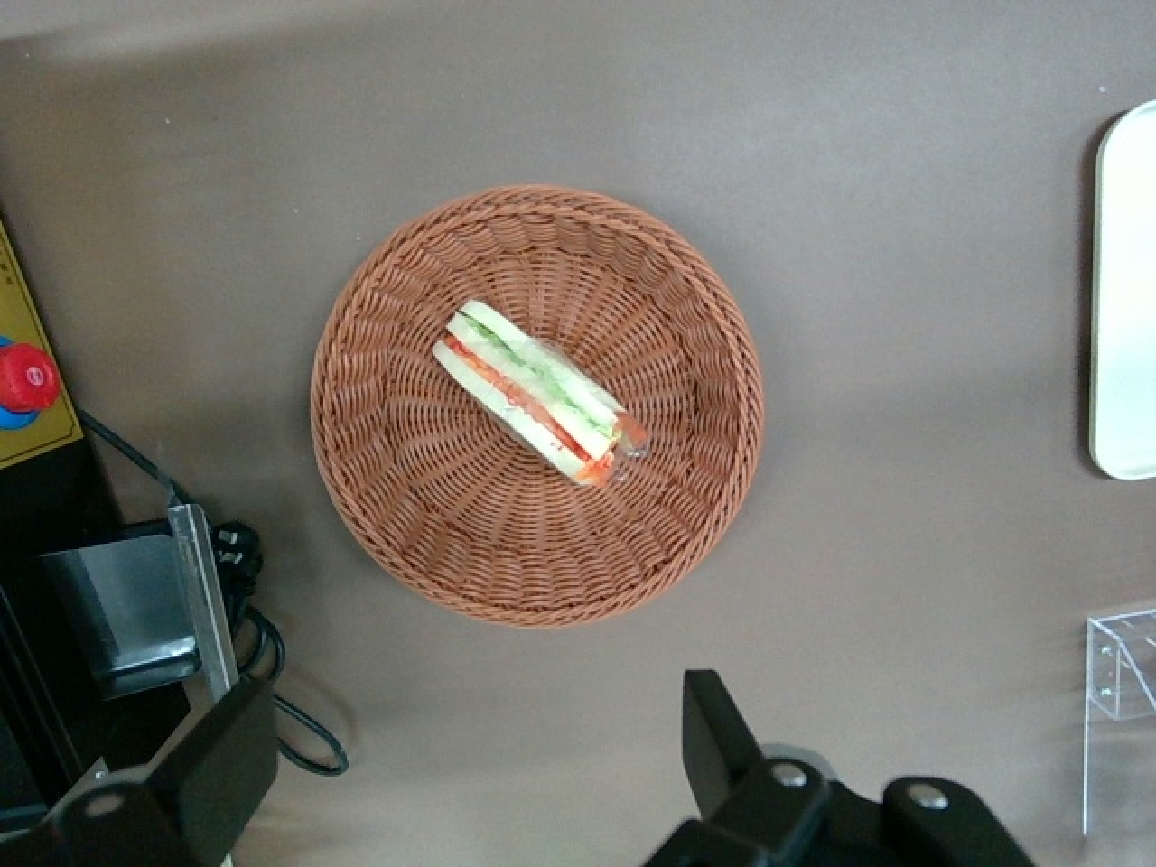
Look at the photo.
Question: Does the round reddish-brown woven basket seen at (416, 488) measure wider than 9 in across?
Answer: Yep.

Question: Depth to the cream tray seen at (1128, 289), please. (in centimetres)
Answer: 49.2 cm.

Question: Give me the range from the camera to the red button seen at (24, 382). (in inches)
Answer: 16.6 in.

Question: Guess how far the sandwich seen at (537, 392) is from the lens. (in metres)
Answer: 0.402 m.

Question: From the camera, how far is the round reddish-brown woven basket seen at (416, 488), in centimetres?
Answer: 50.6 cm.

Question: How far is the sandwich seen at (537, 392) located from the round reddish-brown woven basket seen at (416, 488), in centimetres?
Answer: 15.4 cm.

